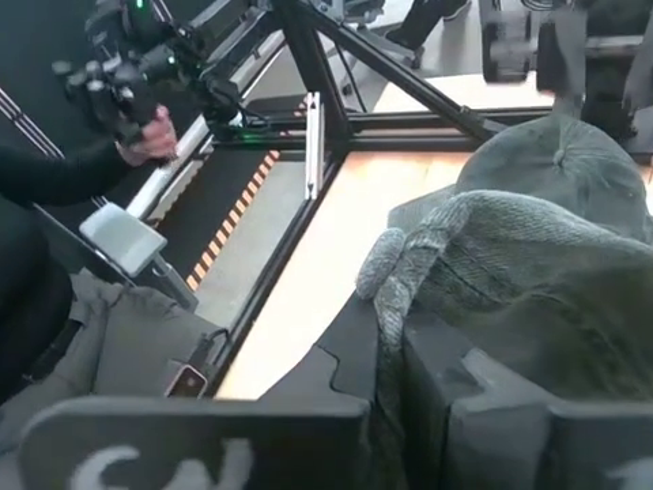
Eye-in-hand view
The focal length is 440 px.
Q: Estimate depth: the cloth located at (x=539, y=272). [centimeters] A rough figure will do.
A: Maybe 12 cm.
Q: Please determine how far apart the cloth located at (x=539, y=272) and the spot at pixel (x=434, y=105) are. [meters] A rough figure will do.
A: Somewhere around 0.54 m.
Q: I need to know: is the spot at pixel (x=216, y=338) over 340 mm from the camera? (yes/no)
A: yes
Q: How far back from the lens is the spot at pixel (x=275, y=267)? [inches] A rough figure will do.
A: 24 in or so.
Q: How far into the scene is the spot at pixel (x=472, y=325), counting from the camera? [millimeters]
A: 122 mm or so.
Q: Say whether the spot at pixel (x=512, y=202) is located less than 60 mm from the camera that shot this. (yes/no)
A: no
